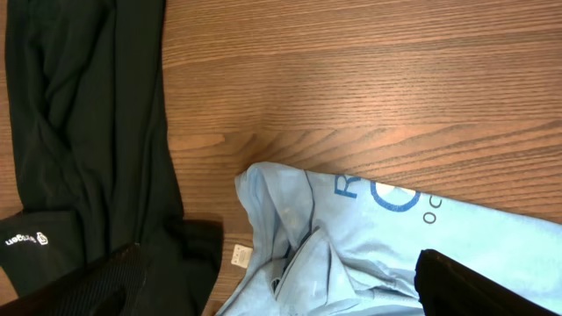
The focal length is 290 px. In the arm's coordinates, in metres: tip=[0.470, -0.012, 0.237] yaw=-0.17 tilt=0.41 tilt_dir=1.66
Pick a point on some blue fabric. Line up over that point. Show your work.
Blue fabric: pixel (346, 227)
Where the gripper would land: (303, 175)
Gap right in the image ≈ 0.052 m
Gap up in the image ≈ -0.060 m
Image right, in the arm's axes = (cos(yaw), sin(yaw)) = (cos(-0.17), sin(-0.17)) = (0.986, -0.169)
Image up, in the arm's axes = (-sin(yaw), cos(yaw)) = (0.169, 0.986)
Move = gap right × image right + gap up × image up = 0.052 × (0.986, -0.169) + (-0.060) × (0.169, 0.986) = (0.041, -0.068) m
New position = tip + move = (0.470, -0.012) + (0.041, -0.068) = (0.511, -0.080) m
Length of the move = √(0.041² + (-0.068)²) = 0.079 m
Lined up before the move (within 0.02 m)? 0.079 ≥ 0.02, so no
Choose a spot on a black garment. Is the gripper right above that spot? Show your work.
Black garment: pixel (98, 190)
Where the gripper would land: (303, 175)
Gap right in the image ≈ -0.252 m
Gap up in the image ≈ -0.024 m
Image right, in the arm's axes = (cos(yaw), sin(yaw)) = (cos(-0.17), sin(-0.17)) = (0.986, -0.169)
Image up, in the arm's axes = (-sin(yaw), cos(yaw)) = (0.169, 0.986)
Move = gap right × image right + gap up × image up = -0.252 × (0.986, -0.169) + (-0.024) × (0.169, 0.986) = (-0.253, 0.019) m
New position = tip + move = (0.470, -0.012) + (-0.253, 0.019) = (0.217, 0.007) m
Length of the move = √((-0.253)² + 0.019²) = 0.254 m
Lined up (within 0.02 m)? 0.254 ≥ 0.02, so no
